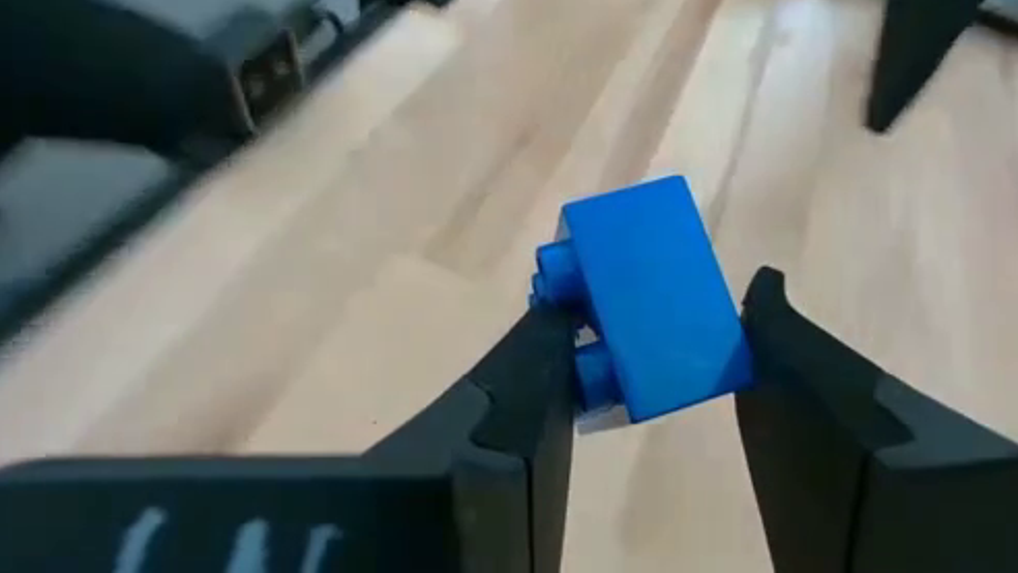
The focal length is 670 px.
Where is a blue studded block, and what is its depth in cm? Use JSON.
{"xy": [642, 288], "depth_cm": 9.0}
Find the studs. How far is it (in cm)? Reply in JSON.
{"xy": [559, 267], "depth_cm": 9.4}
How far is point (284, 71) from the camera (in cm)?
32.2
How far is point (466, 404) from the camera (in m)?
0.068
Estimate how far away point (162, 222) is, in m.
0.283
